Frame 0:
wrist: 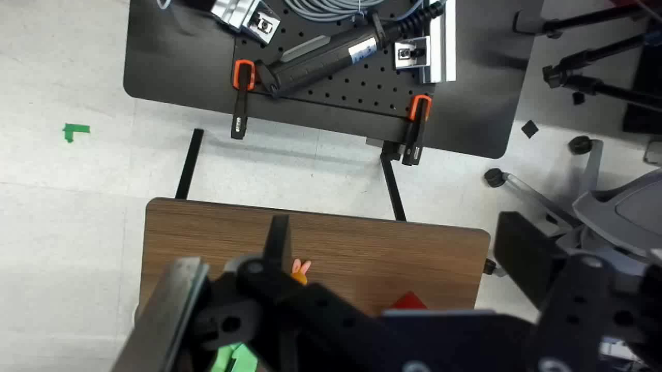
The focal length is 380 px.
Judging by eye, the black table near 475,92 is sixty-eight centimetres from the camera.
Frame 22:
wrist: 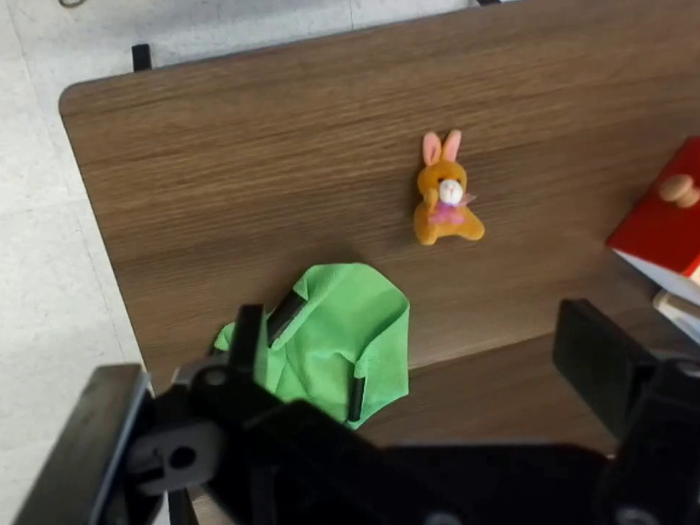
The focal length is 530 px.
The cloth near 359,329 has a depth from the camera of forty-four centimetres.
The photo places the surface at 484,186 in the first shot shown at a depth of one hundred fifty-three centimetres.
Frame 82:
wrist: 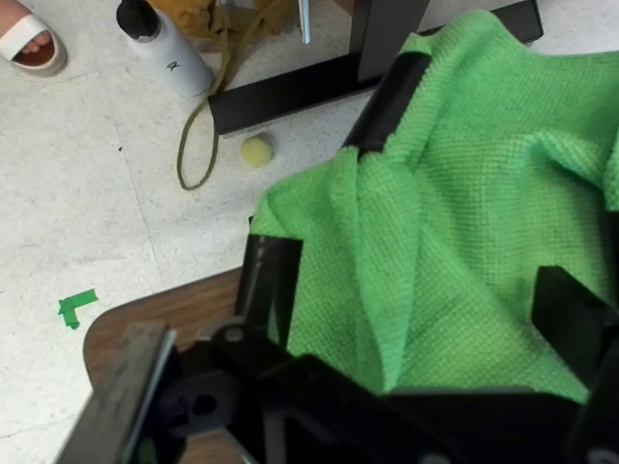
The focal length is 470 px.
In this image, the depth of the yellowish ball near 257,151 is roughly eighty-four centimetres.
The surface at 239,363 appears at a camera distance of ten centimetres.
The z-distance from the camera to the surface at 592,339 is twelve centimetres.
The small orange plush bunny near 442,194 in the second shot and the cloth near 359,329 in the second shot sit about thirteen centimetres from each other.
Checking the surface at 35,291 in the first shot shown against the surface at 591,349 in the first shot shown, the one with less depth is the surface at 591,349 in the first shot shown.
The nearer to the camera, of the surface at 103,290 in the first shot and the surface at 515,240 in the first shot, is the surface at 515,240 in the first shot.
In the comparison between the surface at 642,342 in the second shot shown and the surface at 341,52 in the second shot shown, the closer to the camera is the surface at 341,52 in the second shot shown.
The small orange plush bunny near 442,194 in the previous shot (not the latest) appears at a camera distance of forty centimetres.
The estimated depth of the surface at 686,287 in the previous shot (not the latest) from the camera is forty-one centimetres.
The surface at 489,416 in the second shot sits fifty-one centimetres from the camera.
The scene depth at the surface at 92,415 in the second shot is ten centimetres.
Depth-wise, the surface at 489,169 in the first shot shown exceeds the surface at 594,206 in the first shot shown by thirty-eight centimetres.
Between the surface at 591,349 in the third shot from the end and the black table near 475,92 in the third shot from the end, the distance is sixty-seven centimetres.
